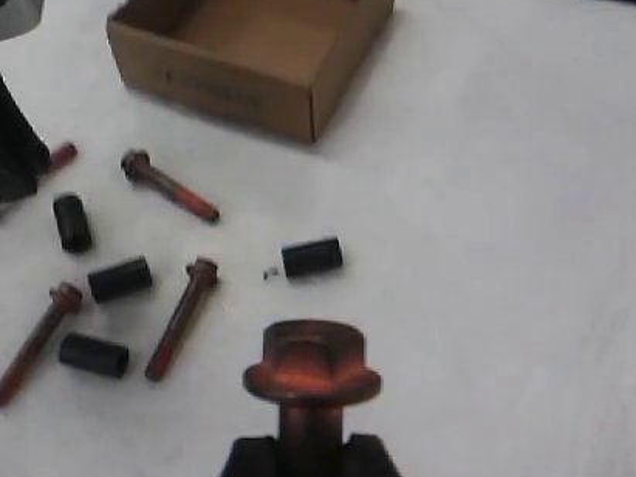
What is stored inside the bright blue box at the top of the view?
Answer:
The box is brown, not blue.
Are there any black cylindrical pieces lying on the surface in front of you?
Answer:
Yes, several black cylindrical pieces are lying on the surface.
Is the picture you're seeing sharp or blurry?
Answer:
The picture is rather soft and blurry overall.
what is distance of the surface at <229, 31> to the camera
Answer:
57.0 centimetres.
If I drew a straight line from the bolt located at <311, 384> to the surface at <183, 389>, how long would it be?
Answer:
32.8 centimetres.
What is the distance between the camera and the surface at <183, 389>?
Answer:
41.2 centimetres.
